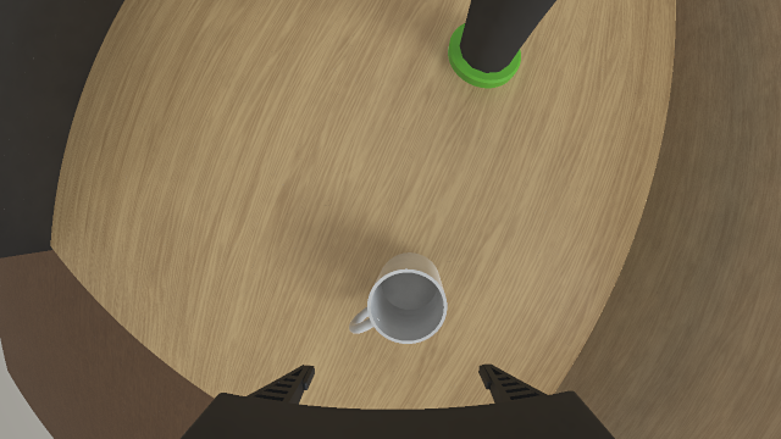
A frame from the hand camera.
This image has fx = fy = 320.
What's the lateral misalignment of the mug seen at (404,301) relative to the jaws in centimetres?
right by 1.0 cm
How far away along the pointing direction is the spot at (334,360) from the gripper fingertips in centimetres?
24.5 cm
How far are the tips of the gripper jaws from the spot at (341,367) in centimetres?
29.5 cm
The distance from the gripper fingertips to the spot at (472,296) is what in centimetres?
25.7 cm
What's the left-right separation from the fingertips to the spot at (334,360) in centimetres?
left by 8.0 cm
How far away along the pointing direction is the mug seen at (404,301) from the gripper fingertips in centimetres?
23.7 cm
